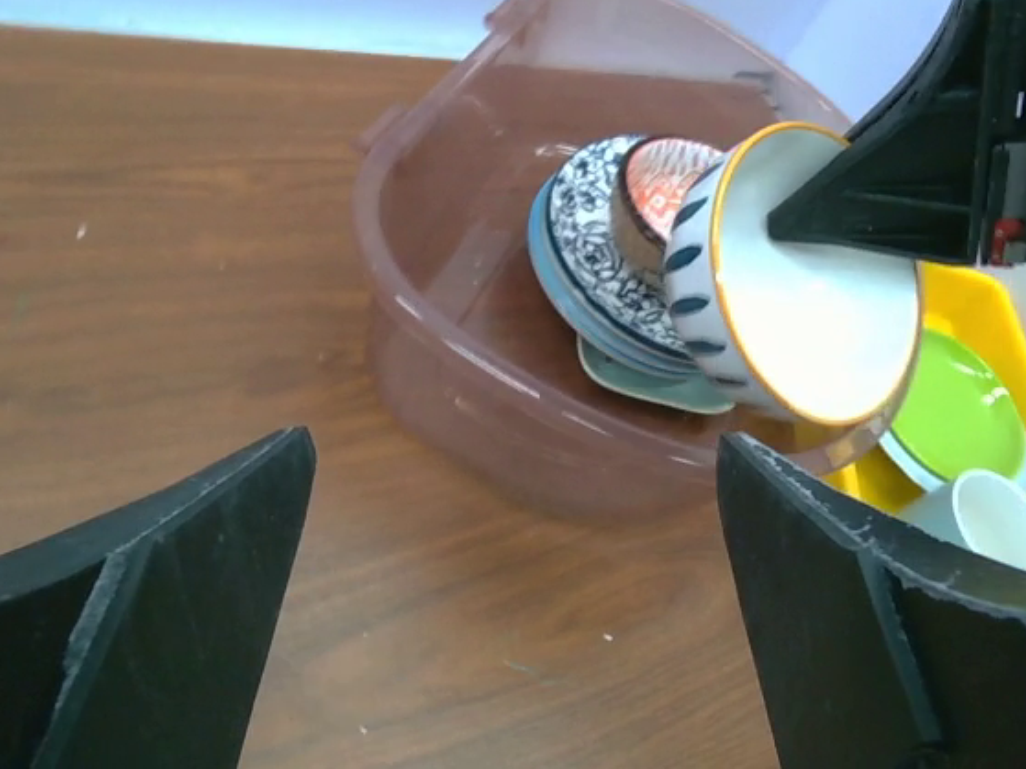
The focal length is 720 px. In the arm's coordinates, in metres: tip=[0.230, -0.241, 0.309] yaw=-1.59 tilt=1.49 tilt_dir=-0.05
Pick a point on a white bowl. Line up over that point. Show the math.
White bowl: pixel (802, 329)
Where the gripper would land: (351, 702)
Gap right in the image ≈ 0.142 m
Gap up in the image ≈ 0.111 m
Image right, in the arm's axes = (cos(yaw), sin(yaw)) = (cos(-1.59), sin(-1.59)) = (-0.019, -1.000)
Image up, in the arm's axes = (-sin(yaw), cos(yaw)) = (1.000, -0.019)
Move = gap right × image right + gap up × image up = 0.142 × (-0.019, -1.000) + 0.111 × (1.000, -0.019) = (0.108, -0.144) m
New position = tip + move = (0.230, -0.241) + (0.108, -0.144) = (0.338, -0.385) m
Distance to move = √(0.108² + (-0.144)²) = 0.180 m
Lined up before the move (within 0.02 m)? 0.180 ≥ 0.02, so no
